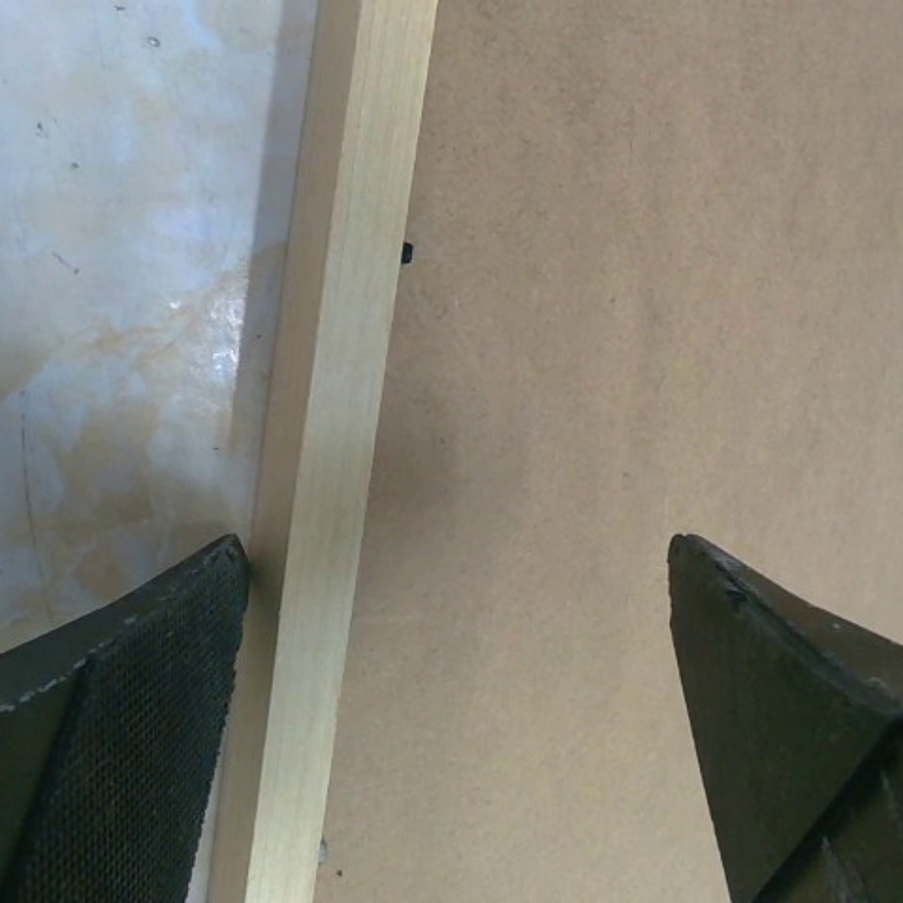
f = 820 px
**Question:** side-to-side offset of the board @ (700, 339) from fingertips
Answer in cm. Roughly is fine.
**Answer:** 7cm to the right

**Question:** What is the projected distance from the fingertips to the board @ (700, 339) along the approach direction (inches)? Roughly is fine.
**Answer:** 3in

